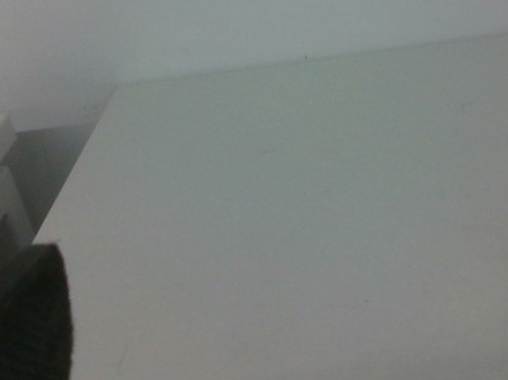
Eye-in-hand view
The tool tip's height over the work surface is 0.168 metres.
